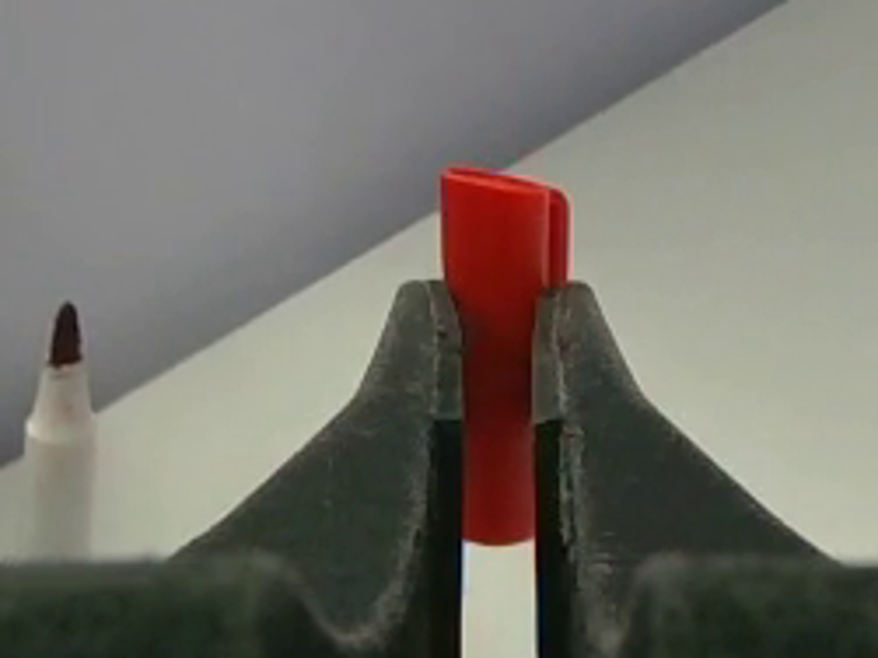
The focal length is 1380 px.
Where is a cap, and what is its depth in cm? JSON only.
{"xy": [498, 306], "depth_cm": 13.7}
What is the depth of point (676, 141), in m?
0.75
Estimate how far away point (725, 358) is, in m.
0.57
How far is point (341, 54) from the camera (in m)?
0.78
